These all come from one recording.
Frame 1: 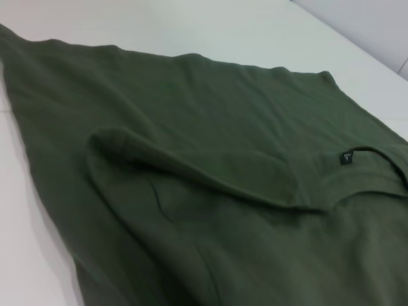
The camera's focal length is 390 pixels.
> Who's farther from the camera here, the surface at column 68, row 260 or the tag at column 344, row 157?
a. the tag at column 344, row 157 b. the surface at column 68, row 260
a.
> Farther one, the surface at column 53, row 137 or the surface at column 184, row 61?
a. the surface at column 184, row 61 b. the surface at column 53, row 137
a.
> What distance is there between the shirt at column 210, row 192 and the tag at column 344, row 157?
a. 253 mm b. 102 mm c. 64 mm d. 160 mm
d.
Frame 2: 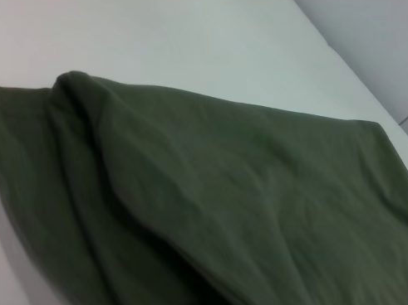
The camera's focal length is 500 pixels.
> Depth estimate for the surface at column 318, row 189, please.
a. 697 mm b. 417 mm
b.
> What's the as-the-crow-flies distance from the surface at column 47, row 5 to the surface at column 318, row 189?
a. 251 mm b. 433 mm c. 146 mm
a.
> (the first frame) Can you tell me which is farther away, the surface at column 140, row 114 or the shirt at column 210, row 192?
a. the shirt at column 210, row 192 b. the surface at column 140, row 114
b.
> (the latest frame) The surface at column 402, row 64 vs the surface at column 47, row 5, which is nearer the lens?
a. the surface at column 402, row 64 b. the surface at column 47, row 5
b.
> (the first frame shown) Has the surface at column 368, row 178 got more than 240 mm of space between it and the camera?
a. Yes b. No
a.
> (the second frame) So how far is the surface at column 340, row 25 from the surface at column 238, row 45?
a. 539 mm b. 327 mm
a.
